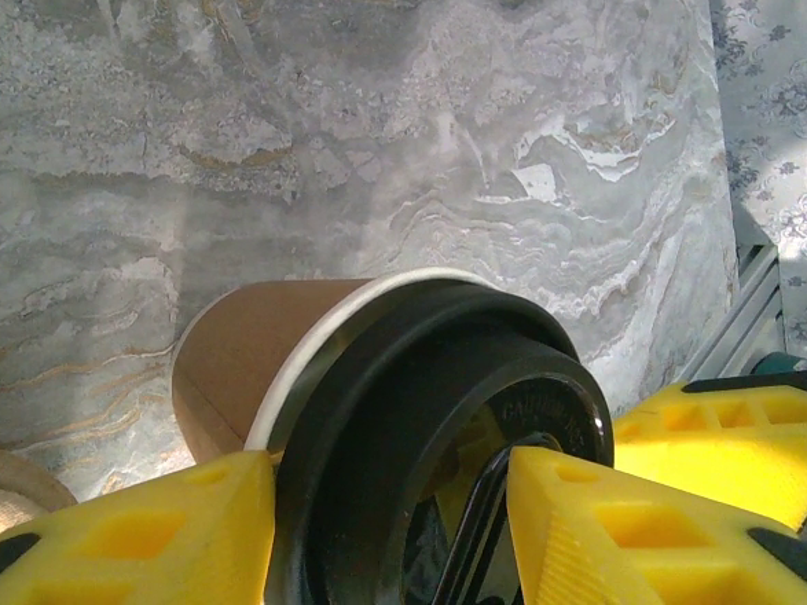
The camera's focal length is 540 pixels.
Question: How far apart sideways are the gripper tips and the tan paper cup located at (x=252, y=358), and in what direction (cm)?
Answer: From here, 3.1 centimetres left.

Question: Is the tan paper cup located at (x=252, y=358) beyond where the jaws end up after a 5 centimetres advance along their pointing direction?
Answer: No.

